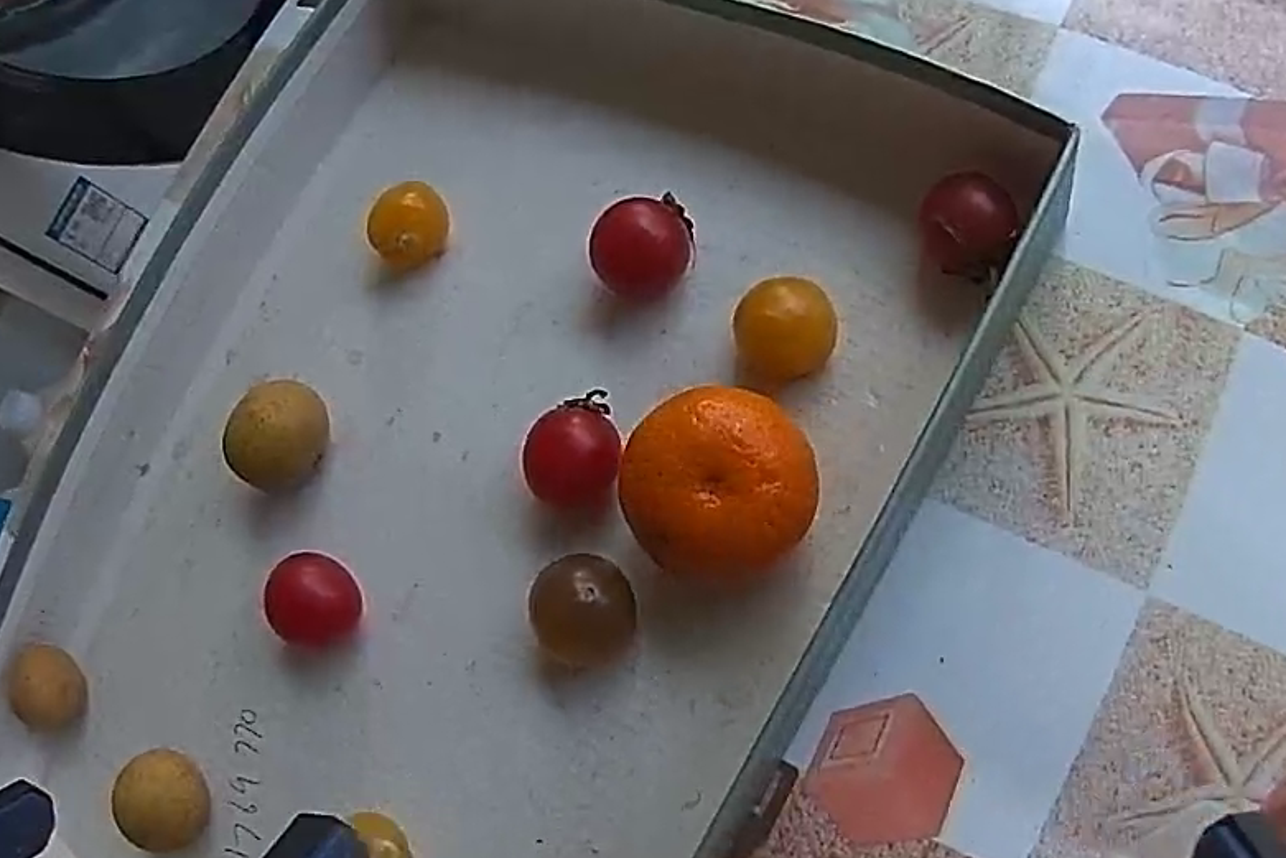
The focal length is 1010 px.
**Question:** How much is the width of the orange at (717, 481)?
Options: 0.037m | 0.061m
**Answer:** 0.037m

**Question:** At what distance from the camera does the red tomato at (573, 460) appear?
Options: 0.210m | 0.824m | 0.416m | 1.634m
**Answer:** 0.210m

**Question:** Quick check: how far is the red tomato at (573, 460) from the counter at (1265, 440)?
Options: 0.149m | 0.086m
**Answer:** 0.149m

